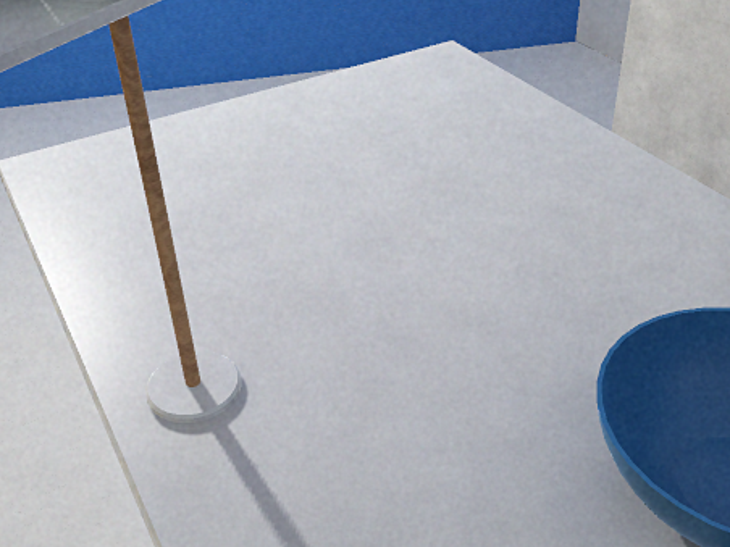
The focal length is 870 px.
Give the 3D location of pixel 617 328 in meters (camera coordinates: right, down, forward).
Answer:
(0.192, 0.042, 0.663)

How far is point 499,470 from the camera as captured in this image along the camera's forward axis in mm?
559

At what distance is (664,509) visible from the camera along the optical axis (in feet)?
1.52

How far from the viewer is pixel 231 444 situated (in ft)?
1.91

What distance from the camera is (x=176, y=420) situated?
59.6 centimetres

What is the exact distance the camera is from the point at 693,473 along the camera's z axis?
54.7 centimetres

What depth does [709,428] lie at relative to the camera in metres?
0.57

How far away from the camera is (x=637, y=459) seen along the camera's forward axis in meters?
0.54

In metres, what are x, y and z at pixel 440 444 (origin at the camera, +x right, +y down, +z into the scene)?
(0.049, 0.113, 0.577)

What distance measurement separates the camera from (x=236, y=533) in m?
0.53

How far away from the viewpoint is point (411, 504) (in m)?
0.54
